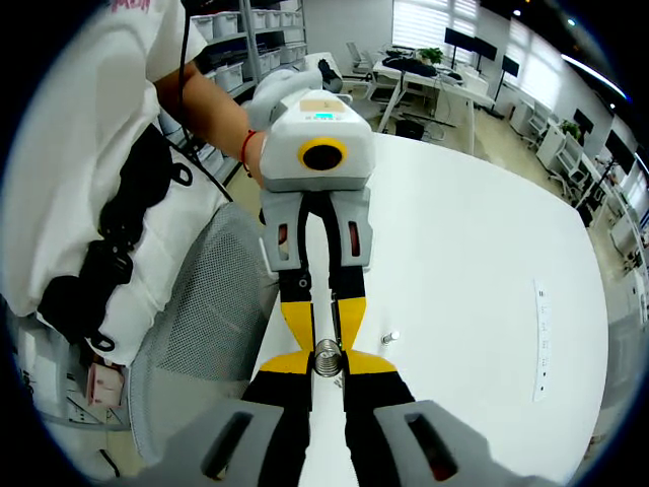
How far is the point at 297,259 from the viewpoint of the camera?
5.74 inches

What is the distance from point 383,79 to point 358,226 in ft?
7.231

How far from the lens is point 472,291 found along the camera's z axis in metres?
0.341

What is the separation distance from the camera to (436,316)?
0.326 metres

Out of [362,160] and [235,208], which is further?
[235,208]

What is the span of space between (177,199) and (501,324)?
1.849 feet

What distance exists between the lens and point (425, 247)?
0.397 m

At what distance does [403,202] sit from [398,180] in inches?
3.14

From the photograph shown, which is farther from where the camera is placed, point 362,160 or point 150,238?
point 150,238

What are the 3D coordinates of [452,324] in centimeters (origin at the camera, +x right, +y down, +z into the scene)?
(21.9, 12.9, 31.5)

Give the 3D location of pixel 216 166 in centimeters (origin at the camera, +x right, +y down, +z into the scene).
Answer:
(-91.9, -69.0, 147.8)

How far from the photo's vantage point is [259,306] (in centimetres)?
36.9

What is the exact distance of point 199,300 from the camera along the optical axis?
271 mm

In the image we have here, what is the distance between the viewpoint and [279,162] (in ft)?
0.389

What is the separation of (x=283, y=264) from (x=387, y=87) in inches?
87.61

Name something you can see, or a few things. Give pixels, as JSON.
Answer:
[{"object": "mesh chair", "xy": [204, 336]}]

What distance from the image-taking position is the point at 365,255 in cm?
15.2

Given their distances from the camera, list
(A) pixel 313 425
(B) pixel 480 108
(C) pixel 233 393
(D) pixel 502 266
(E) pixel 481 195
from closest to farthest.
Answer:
(A) pixel 313 425, (C) pixel 233 393, (D) pixel 502 266, (E) pixel 481 195, (B) pixel 480 108
